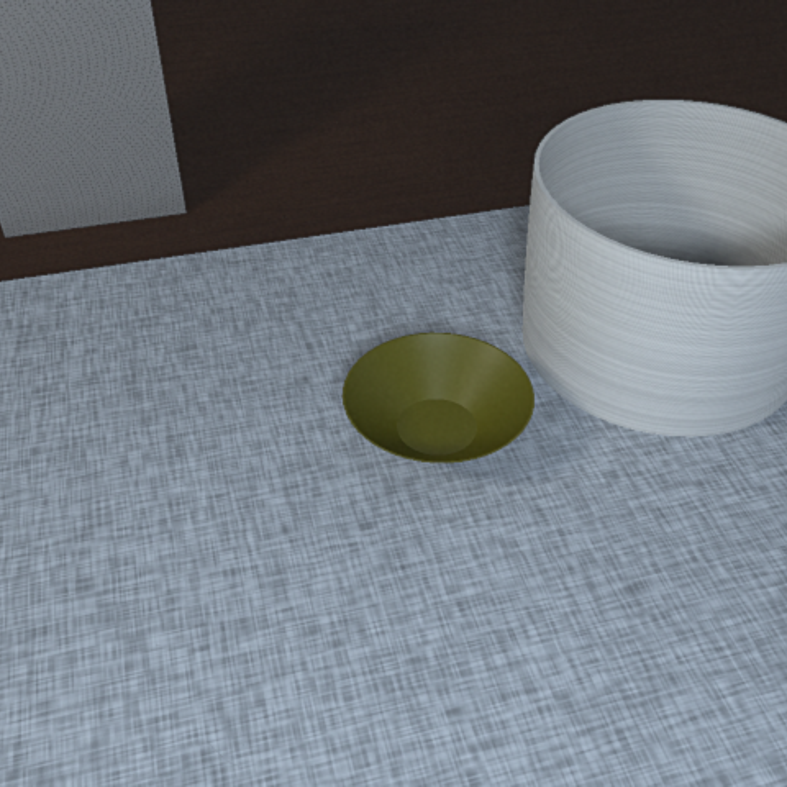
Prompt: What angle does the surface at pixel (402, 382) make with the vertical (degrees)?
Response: 50

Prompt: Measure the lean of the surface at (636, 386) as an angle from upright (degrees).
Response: 3

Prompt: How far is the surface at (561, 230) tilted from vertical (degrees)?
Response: 0

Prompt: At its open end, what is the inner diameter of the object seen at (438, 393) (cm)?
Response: 14.5

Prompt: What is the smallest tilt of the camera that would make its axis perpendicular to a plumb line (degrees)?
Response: 43

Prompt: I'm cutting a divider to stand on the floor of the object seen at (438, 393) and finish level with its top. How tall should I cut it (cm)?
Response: 3.6

